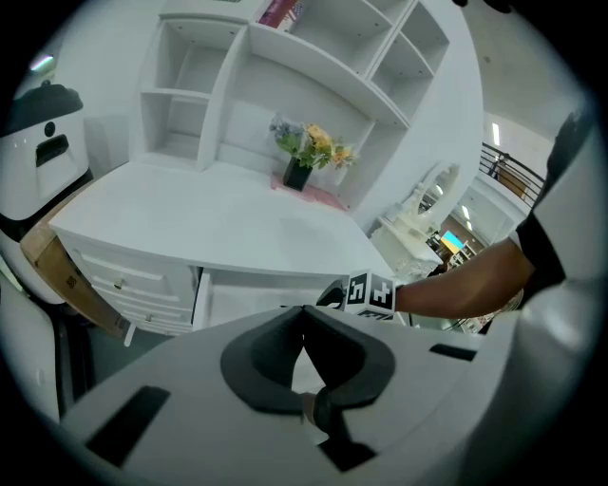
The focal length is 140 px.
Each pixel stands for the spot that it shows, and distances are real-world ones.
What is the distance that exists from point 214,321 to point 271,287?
0.564 ft

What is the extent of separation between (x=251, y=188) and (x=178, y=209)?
27.2cm

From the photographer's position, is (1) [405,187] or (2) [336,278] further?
(1) [405,187]

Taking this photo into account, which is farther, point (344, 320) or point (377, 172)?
point (377, 172)

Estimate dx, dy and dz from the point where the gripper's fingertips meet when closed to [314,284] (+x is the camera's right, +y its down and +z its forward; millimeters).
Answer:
(30, 92, 340)

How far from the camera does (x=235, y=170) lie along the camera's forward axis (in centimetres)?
55.9

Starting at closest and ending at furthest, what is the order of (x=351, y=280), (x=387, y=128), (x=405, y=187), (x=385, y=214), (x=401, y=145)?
(x=351, y=280), (x=401, y=145), (x=387, y=128), (x=405, y=187), (x=385, y=214)

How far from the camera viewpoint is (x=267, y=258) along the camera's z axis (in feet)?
0.931

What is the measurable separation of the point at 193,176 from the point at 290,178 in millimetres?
370

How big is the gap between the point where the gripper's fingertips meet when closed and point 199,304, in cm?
21.1

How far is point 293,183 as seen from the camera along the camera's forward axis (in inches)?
23.62

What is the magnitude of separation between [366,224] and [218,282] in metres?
1.164

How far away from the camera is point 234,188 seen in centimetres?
43.6

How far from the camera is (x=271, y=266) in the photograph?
27.3cm

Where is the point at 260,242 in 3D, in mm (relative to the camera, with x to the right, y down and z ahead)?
(-93, 7, 309)

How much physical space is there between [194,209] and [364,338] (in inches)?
15.16

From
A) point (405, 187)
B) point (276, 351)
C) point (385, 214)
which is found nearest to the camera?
point (276, 351)

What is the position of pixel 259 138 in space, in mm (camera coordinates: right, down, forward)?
(-204, -480, 579)

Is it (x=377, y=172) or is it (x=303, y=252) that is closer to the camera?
(x=303, y=252)

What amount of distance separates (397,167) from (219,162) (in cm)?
109.4

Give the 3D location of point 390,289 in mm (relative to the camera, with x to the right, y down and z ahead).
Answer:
(150, 85, 216)

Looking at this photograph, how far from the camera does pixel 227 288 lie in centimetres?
32.2

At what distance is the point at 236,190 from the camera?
0.432m

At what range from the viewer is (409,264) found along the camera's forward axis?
2.981 ft

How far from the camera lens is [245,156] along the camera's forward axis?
0.607m

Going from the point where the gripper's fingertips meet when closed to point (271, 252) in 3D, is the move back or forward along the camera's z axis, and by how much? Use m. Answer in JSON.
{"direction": "forward", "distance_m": 0.193}

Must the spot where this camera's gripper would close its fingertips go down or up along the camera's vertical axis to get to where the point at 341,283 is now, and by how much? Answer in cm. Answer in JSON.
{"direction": "down", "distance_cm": 5.4}
